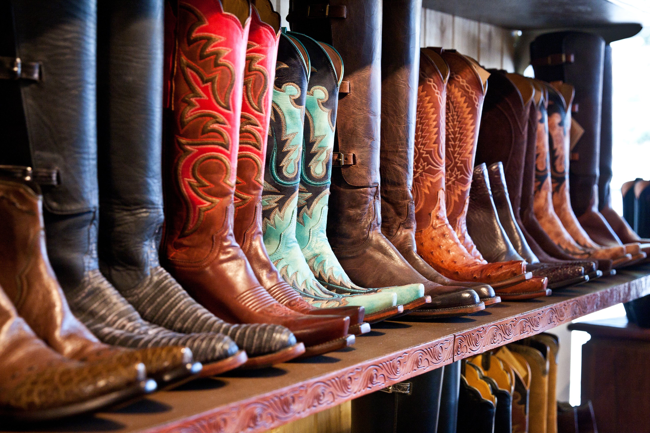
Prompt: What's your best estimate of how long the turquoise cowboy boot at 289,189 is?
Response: About 0.37m

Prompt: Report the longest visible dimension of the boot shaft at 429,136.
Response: About 0.29m

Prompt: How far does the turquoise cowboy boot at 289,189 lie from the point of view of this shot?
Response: About 1.29m

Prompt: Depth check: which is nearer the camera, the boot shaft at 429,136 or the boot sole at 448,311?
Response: The boot sole

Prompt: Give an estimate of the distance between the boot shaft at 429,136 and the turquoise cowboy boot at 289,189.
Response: About 0.38m

